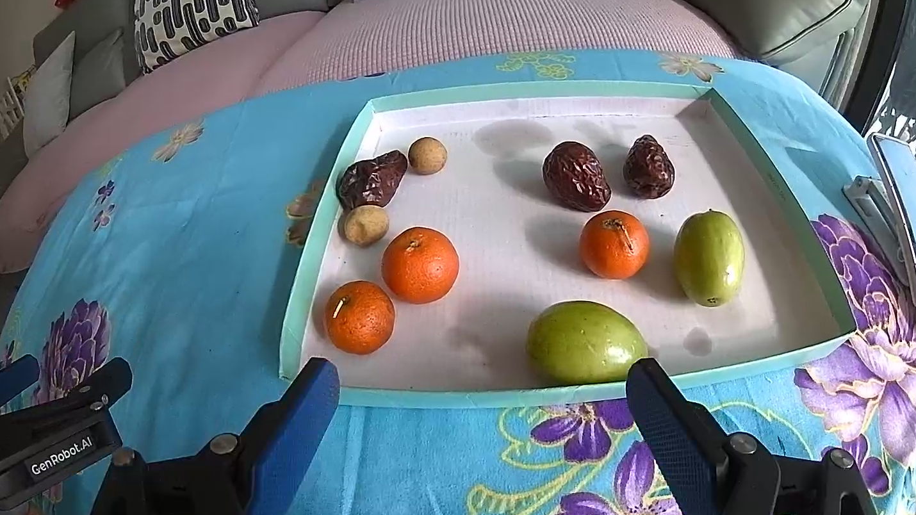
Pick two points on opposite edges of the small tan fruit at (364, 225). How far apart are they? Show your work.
Physical size ≈ 2.8 cm
Edge pixels: (344, 236), (387, 214)
Apparent size = sqrt((387 - 344)^2 + (236 - 214)^2) = 48 px
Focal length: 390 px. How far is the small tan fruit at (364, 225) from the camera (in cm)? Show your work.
Distance from the camera = focal length * physical size / apparent size = 390 * 2.8 / 48 = 22.8 cm
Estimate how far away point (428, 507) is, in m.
0.140
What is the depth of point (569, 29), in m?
0.430
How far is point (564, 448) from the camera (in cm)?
15.2
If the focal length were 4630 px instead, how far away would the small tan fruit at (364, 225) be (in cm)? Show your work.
Distance from the camera = focal length * physical size / apparent size = 4630 * 2.8 / 48 = 270.1 cm
